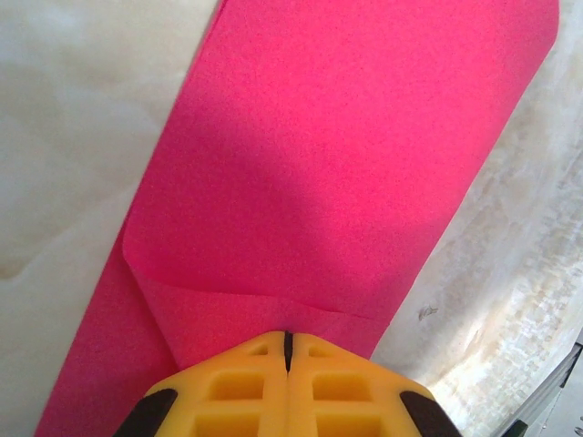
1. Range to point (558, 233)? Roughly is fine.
About 23 cm.
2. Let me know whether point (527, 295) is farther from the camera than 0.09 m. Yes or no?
Yes.
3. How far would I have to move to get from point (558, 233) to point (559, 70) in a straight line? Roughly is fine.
About 13 cm.
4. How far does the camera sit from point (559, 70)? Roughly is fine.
About 14 cm.
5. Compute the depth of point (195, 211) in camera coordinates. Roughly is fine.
About 7 cm.
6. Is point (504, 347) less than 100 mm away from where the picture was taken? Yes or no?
No.
